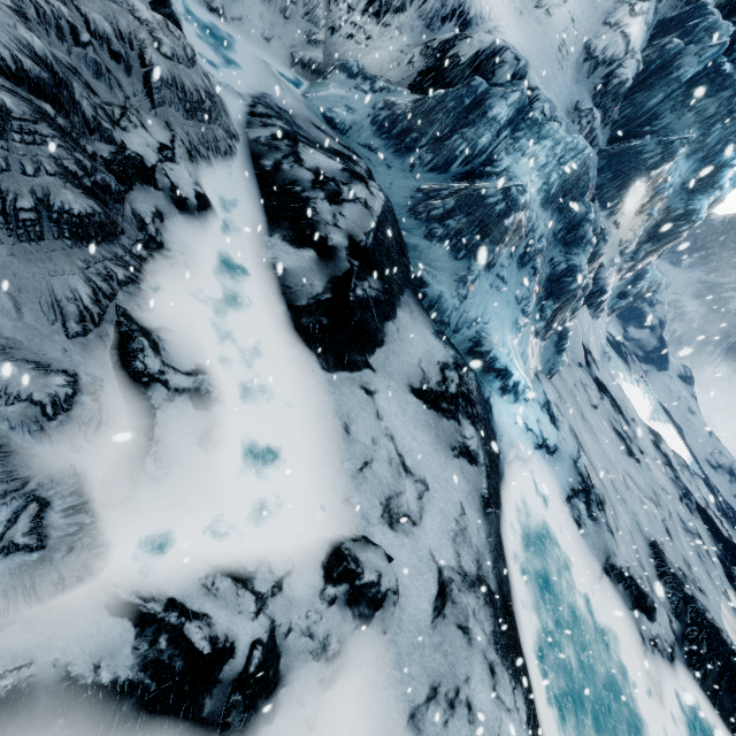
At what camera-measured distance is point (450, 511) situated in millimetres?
6219

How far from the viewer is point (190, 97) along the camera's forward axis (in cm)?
639

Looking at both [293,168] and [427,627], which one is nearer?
[427,627]

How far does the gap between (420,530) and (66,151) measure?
21.0 feet

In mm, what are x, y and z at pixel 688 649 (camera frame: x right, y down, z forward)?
(9709, 8524, 11156)

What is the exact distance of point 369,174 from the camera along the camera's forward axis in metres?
10.8

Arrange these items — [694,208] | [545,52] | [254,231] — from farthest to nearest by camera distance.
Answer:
[694,208]
[545,52]
[254,231]

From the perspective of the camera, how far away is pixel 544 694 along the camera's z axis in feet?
21.1

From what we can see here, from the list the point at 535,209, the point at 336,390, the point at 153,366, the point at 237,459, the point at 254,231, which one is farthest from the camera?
the point at 535,209

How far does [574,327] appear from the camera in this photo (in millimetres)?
20047

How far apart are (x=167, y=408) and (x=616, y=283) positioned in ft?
105

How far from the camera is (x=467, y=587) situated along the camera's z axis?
5.59m

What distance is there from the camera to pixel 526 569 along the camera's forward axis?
7.93 m

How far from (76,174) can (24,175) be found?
1.74 feet

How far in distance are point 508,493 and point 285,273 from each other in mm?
6979

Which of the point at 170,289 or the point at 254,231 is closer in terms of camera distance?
the point at 170,289

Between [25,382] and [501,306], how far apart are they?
11.3 meters

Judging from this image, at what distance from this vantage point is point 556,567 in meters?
8.82

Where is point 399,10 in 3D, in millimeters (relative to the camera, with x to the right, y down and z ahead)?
(1087, -12273, 12648)

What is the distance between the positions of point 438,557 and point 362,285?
192 inches

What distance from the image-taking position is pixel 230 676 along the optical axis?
323 centimetres

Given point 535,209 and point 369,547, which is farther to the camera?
point 535,209

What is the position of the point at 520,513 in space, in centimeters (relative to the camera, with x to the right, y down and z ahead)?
(363, 346, 876)
